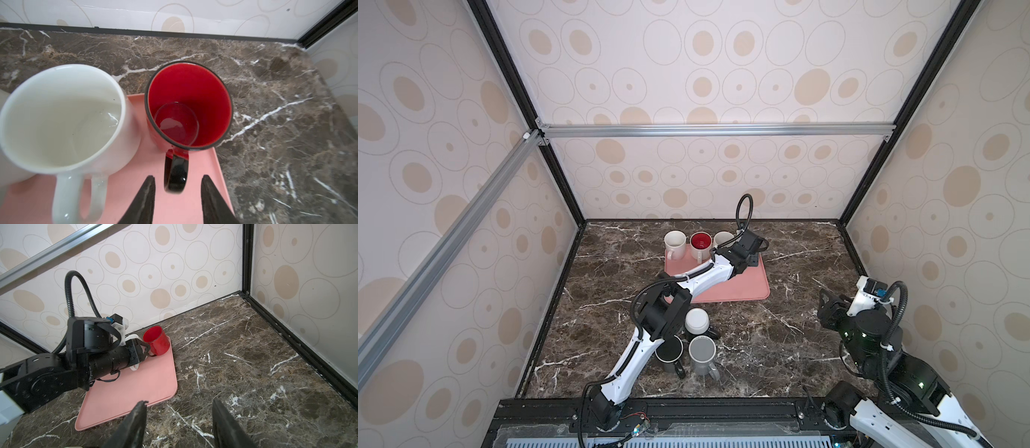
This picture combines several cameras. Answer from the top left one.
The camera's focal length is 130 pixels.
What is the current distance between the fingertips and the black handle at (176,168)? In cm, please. 1.2 cm
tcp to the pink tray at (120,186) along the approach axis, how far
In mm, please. 40 mm
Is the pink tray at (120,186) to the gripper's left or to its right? left
